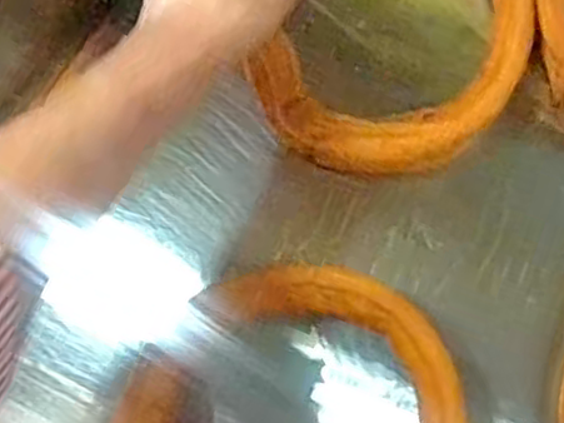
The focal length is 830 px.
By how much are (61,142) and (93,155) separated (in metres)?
0.02

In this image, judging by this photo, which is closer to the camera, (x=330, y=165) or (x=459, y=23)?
(x=330, y=165)

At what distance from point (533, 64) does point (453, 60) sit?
58 mm

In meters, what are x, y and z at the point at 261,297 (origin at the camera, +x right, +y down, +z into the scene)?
(-0.010, 0.045, 0.448)

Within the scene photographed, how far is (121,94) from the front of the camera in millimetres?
333

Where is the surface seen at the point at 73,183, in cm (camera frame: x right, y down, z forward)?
(-7.7, -1.1, 32.2)

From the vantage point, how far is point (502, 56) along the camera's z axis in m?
0.45

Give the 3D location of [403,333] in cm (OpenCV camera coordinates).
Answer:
(6.2, 6.2, 42.4)

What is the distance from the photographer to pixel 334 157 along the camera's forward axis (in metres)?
0.45

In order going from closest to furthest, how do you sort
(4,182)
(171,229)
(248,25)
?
1. (4,182)
2. (248,25)
3. (171,229)

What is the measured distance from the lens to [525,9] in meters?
0.45

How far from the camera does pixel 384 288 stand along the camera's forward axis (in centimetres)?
42.6

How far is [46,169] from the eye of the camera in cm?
30.9

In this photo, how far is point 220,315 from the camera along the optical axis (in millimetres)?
451

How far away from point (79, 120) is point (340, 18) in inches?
9.09

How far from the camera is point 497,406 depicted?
439 millimetres

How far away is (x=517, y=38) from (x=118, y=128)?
232mm

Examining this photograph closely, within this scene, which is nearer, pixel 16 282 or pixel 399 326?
pixel 16 282

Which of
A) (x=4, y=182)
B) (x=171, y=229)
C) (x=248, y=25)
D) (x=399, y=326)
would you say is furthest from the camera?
(x=171, y=229)

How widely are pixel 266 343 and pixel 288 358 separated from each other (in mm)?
14

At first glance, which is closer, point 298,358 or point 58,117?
point 58,117

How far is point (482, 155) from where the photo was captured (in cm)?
48.9

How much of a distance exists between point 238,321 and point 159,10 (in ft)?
0.56
